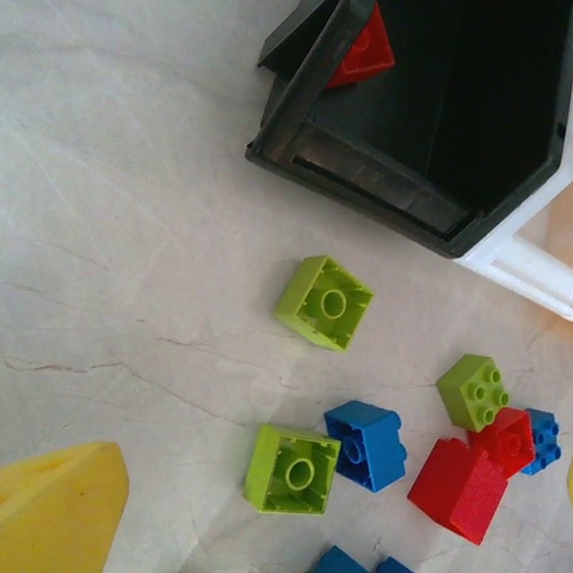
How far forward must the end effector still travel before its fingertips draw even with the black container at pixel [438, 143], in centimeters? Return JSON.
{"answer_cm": 20.6}
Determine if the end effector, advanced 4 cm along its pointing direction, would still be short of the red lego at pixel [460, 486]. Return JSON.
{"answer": true}
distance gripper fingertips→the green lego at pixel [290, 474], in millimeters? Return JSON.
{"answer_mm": 119}
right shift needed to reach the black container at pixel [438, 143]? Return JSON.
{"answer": true}
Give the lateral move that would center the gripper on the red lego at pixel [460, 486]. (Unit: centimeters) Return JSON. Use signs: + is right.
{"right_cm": 6.0}
